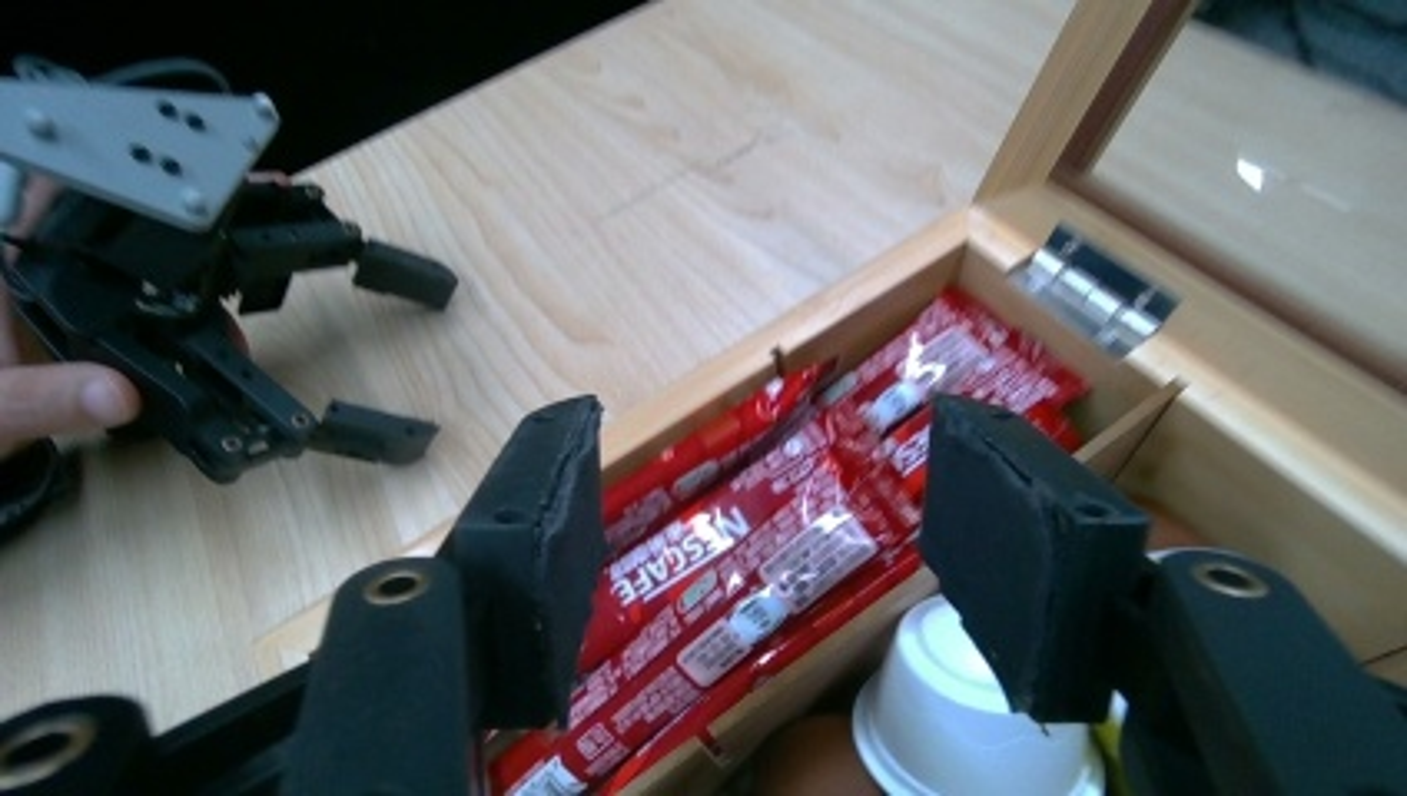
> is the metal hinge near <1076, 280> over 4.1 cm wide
No
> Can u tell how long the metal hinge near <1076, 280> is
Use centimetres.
Approx. 3.7 cm
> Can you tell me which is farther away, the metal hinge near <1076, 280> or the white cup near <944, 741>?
The metal hinge
